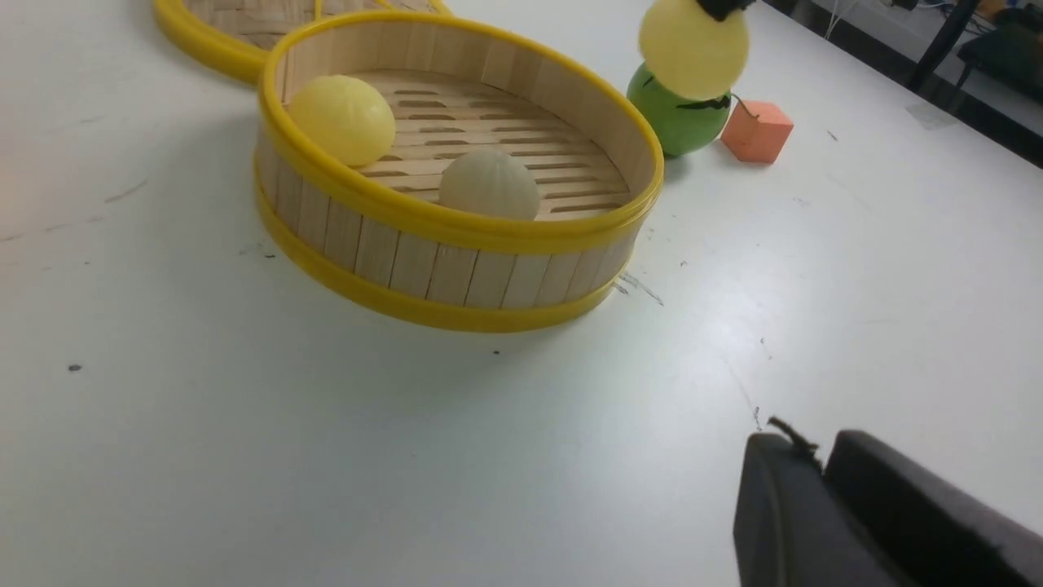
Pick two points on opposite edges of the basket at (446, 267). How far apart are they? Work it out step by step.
Physical span ≈ 18.8 cm
Opposite edges: (262, 122), (640, 225)
Span in pixels = √((640 − 262)² + (225 − 122)²) = 392 px
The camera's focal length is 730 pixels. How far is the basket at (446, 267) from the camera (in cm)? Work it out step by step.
Depth = focal length × physical span / span in pixels = 730 × 18.8 / 392 = 35.0 cm
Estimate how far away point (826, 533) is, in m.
0.089
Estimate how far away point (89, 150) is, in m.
0.383
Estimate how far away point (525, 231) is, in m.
0.326
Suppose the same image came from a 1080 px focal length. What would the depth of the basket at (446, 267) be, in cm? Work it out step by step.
Depth = focal length × physical span / span in pixels = 1080 × 18.8 / 392 = 51.8 cm
